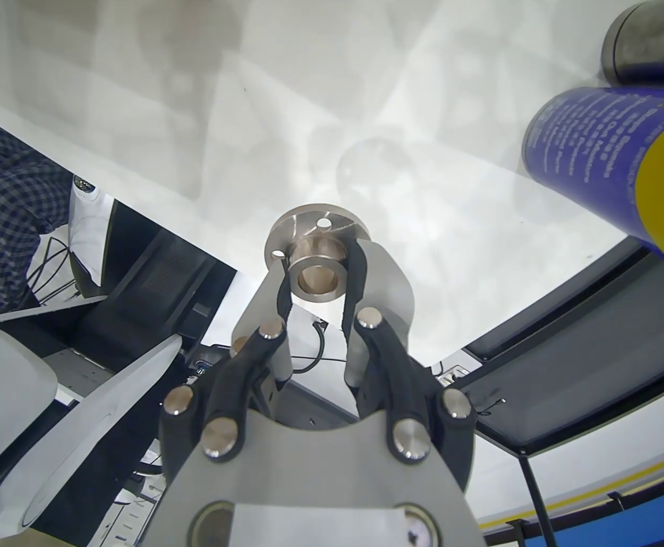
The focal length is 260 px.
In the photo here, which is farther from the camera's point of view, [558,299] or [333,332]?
[333,332]

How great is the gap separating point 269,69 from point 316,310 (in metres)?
0.222

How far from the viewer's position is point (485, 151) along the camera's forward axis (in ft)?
0.567

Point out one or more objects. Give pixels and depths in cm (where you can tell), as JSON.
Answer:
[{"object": "blue spray can", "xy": [588, 153], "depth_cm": 11.2}, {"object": "dark can", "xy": [637, 41]}, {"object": "small metal flanged bushing", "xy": [315, 231], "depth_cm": 12.6}, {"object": "white bench", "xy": [207, 100], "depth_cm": 17.7}]

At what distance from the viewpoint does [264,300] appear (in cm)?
10.1

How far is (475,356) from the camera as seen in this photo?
3.298 ft

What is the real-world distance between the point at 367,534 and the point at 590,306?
2.016 ft

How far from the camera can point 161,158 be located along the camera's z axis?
207 millimetres

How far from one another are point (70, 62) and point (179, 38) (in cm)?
10.6

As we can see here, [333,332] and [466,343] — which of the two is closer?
[466,343]

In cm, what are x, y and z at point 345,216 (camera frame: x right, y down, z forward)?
(0.5, -2.8, 12.3)

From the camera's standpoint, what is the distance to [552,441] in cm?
65.3

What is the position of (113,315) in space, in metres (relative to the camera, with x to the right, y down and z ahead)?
(-0.497, 0.096, 0.539)

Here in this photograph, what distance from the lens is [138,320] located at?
55.9cm

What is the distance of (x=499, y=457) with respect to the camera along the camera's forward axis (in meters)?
1.569

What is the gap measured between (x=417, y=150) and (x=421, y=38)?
0.220 feet

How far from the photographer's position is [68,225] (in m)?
0.565

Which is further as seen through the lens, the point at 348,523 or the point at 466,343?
the point at 466,343
